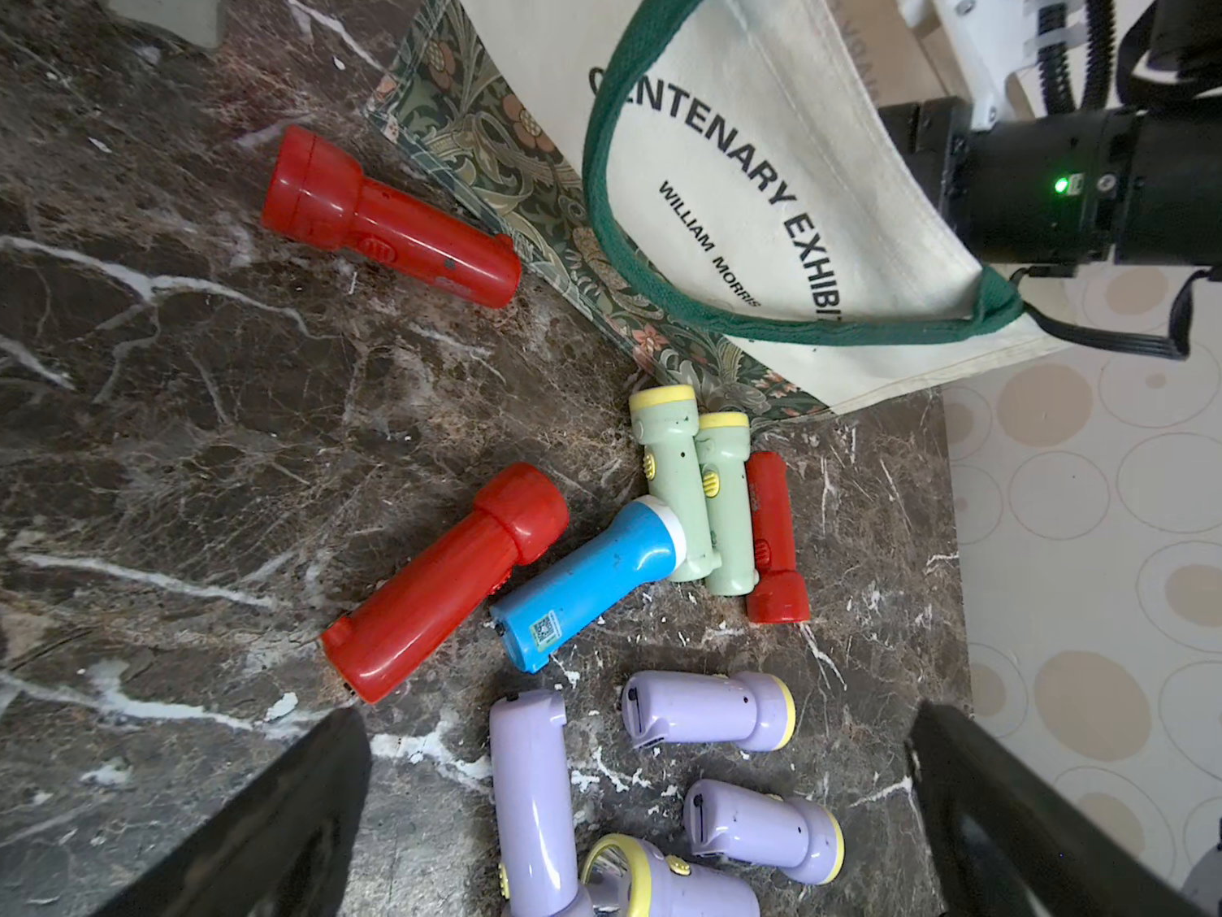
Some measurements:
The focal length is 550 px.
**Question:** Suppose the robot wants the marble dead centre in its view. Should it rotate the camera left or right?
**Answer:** left

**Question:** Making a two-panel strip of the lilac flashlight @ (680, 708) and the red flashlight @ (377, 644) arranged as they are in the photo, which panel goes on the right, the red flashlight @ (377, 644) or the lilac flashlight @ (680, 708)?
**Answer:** the lilac flashlight

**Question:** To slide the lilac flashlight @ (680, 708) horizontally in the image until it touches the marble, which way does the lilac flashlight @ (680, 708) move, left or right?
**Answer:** left

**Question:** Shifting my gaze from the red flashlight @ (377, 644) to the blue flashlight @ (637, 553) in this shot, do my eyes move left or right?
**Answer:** right

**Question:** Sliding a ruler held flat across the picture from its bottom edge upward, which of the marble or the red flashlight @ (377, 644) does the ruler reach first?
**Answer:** the red flashlight

